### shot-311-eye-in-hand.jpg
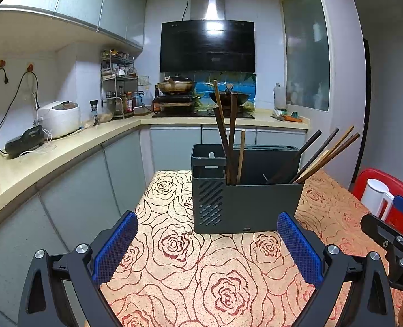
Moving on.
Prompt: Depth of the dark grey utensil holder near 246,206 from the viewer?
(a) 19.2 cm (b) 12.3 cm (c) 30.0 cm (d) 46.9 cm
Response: (c)

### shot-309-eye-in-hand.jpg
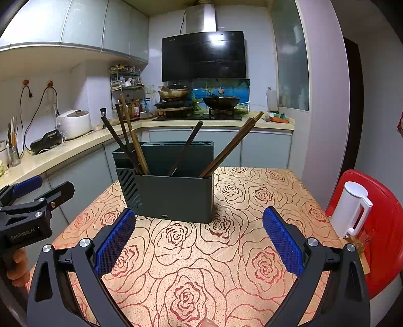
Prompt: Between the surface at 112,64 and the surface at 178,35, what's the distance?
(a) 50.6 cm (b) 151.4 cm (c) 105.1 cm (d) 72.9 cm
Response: (d)

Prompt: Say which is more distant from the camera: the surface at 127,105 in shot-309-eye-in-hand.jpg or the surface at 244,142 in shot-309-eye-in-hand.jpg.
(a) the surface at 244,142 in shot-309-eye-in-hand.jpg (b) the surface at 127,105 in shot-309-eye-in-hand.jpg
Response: (b)

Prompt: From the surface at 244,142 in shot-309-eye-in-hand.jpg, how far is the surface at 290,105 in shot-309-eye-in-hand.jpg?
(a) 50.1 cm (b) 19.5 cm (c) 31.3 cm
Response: (a)

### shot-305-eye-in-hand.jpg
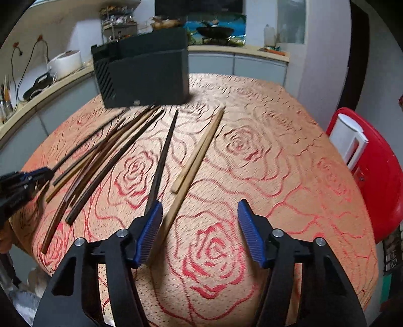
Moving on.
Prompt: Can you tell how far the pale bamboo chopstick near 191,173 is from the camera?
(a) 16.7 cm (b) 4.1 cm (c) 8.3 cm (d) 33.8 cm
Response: (a)

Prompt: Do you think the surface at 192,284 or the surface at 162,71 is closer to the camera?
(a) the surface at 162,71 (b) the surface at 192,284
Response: (b)

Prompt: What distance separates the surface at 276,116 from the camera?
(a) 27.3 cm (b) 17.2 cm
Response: (a)

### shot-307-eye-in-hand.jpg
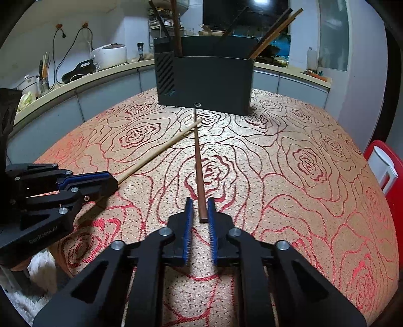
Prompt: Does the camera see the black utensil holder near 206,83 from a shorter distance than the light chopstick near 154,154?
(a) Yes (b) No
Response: (b)

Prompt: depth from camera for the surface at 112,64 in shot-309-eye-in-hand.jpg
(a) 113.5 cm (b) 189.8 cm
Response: (a)

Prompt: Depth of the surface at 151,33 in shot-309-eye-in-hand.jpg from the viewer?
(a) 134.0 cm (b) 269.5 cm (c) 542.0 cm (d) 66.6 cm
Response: (a)

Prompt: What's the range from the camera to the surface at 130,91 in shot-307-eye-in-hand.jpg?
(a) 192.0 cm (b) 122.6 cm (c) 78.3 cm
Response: (c)

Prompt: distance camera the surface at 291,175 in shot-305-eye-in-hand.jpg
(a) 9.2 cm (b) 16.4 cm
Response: (b)

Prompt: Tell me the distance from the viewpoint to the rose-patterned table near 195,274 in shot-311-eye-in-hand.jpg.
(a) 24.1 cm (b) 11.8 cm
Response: (a)

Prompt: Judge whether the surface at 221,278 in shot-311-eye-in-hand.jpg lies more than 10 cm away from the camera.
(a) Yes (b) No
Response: (a)

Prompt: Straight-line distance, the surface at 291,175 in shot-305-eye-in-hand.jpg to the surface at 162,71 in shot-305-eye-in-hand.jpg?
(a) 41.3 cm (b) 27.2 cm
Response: (b)

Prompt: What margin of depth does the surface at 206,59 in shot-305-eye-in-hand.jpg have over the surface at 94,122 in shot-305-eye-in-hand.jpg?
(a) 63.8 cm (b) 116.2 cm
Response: (a)

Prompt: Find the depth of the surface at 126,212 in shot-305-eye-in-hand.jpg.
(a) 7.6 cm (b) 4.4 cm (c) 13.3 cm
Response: (c)

